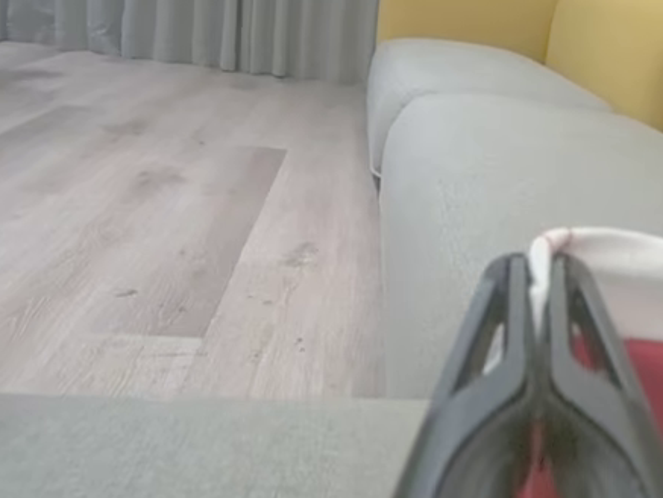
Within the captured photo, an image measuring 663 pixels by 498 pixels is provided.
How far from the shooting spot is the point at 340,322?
1.294 m

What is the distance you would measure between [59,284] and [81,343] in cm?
21.6

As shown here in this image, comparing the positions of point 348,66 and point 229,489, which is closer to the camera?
point 229,489

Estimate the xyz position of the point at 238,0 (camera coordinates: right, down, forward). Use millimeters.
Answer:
(-412, -1147, 3584)

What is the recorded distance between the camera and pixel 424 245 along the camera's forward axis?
31.81 inches

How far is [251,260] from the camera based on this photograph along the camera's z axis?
153.2 cm

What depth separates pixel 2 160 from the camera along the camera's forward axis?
6.614 ft

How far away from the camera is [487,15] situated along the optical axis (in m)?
2.640

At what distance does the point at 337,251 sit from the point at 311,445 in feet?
4.112

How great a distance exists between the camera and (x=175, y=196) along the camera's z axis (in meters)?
1.854

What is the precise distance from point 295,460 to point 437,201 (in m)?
0.579

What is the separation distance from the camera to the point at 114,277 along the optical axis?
1.419 metres

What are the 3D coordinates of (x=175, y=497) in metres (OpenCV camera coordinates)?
(-0.058, 0.096, 0.316)

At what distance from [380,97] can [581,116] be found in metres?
0.677

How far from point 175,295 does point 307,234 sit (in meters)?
0.387

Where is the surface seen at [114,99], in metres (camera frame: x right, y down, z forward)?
(-0.718, -0.517, 2.780)

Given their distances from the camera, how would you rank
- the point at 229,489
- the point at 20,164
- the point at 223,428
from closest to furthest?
the point at 229,489, the point at 223,428, the point at 20,164

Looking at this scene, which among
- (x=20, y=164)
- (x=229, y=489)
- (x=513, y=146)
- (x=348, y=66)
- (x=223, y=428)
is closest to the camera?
(x=229, y=489)

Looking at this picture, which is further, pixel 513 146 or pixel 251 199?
pixel 251 199

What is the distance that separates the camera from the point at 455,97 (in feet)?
4.609

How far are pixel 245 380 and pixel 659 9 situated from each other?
4.150ft

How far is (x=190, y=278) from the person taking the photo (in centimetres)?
143.6
